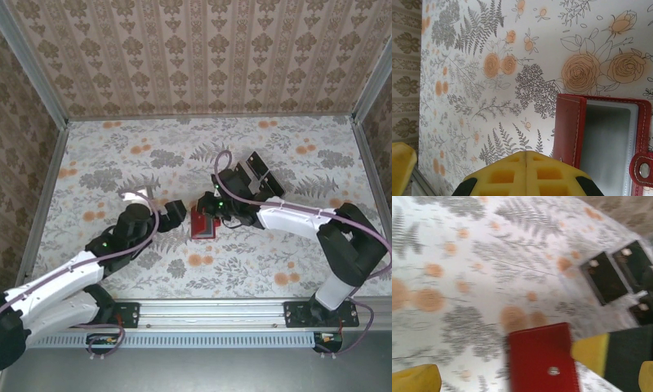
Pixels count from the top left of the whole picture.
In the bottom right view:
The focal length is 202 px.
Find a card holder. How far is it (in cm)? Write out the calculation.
Pixel: (545, 375)
Endpoints: (510, 377), (576, 371)
Span in the image = √((576 - 510)² + (377 - 371)²) = 66 px
Real span ≈ 7.5 cm
Depth = focal length · real span / span in the image = 202 · 7.5 / 66 = 23.0 cm
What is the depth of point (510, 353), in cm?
23.9
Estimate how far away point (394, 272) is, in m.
0.214
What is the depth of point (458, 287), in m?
0.250
